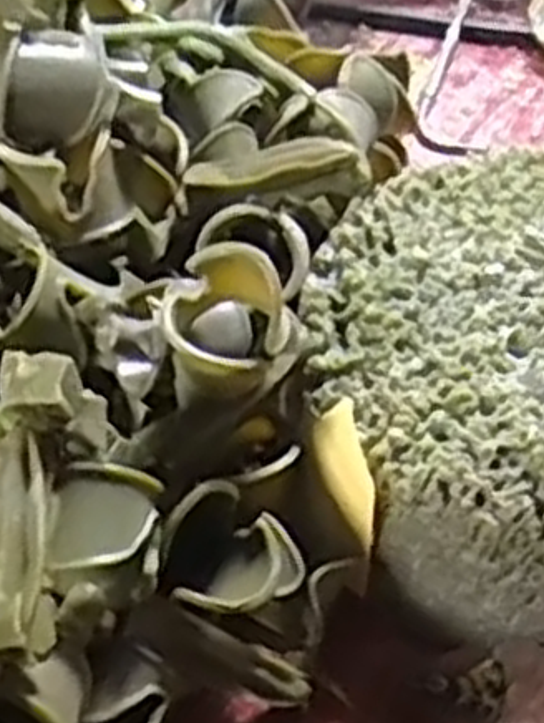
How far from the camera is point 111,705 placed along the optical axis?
202mm

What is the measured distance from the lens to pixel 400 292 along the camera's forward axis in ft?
0.770

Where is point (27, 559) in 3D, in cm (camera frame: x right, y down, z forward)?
(-3.8, 3.1, 18.2)

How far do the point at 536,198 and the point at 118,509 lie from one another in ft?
0.369

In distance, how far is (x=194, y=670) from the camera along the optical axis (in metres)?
0.211

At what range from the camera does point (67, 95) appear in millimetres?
240

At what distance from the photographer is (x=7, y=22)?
10.02 inches

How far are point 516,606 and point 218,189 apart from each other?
10.9 centimetres

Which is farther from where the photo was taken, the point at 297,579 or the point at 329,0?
the point at 329,0

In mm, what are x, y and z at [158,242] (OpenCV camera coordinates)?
(-24, -25, 256)

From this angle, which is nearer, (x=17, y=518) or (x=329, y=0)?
(x=17, y=518)

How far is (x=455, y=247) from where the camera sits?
0.239 meters

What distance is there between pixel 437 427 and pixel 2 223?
0.089m

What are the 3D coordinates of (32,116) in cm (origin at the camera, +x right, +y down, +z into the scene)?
(-4.7, -4.7, 24.1)

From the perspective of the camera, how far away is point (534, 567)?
0.209 meters

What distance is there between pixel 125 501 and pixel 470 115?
0.183 metres

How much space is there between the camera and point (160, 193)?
262 mm

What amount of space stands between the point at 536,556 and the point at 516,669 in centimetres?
2.6

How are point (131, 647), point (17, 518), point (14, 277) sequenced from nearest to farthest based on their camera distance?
point (17, 518) → point (131, 647) → point (14, 277)

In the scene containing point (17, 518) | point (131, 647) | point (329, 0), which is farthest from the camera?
point (329, 0)

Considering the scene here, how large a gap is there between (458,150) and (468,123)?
1.2 cm

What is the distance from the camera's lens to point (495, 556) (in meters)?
0.210

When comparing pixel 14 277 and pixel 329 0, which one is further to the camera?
pixel 329 0
